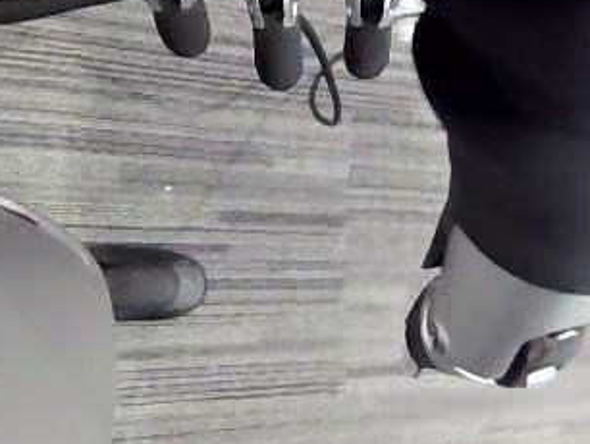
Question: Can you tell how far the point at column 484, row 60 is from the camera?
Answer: Roughly 7.3 cm.

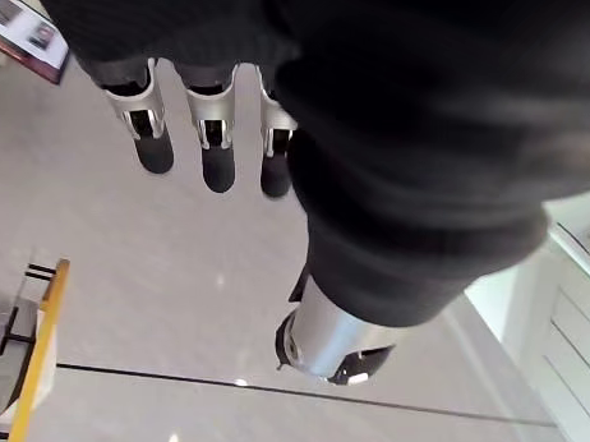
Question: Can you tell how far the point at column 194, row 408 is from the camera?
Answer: Roughly 59.5 cm.

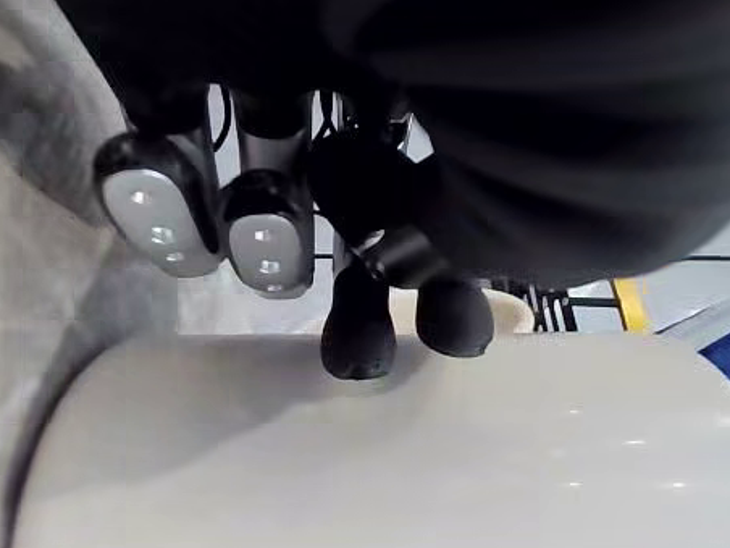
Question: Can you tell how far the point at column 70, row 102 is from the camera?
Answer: Roughly 12.2 cm.

